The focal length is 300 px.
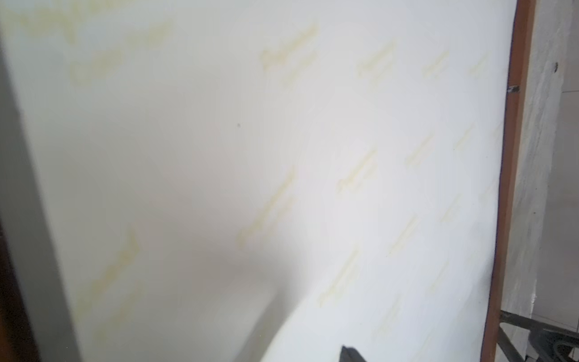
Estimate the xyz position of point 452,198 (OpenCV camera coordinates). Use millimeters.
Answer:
(99, 10, 192)

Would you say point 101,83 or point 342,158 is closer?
point 101,83

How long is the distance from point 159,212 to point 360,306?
100mm

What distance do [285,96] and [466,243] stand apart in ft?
0.643

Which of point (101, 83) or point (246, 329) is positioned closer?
point (101, 83)

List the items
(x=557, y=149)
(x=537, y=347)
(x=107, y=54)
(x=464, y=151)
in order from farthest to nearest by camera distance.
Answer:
(x=557, y=149)
(x=537, y=347)
(x=464, y=151)
(x=107, y=54)

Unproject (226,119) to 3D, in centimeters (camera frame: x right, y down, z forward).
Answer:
(-1.7, -1.5, 7.9)

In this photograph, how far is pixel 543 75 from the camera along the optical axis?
35.1cm

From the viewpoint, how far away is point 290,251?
10.4cm

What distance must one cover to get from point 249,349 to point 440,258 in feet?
0.468

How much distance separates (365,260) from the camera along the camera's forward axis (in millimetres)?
134

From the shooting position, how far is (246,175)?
8.6cm

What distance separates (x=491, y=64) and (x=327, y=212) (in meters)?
0.174

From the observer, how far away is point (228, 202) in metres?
0.084

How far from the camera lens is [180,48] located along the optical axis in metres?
0.068

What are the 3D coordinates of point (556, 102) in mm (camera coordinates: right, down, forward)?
(341, -94, 420)

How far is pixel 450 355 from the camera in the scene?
0.238 m

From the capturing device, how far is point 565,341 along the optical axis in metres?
0.249

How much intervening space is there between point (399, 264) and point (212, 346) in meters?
0.103

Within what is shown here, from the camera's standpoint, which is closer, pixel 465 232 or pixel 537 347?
pixel 465 232

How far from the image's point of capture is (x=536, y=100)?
1.112ft

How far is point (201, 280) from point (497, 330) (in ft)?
1.104

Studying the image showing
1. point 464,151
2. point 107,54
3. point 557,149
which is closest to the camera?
point 107,54
